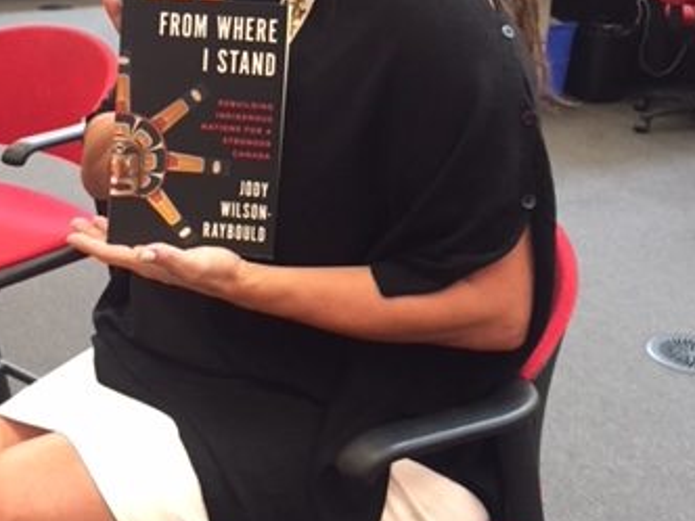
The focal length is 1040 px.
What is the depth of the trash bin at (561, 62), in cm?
472.3
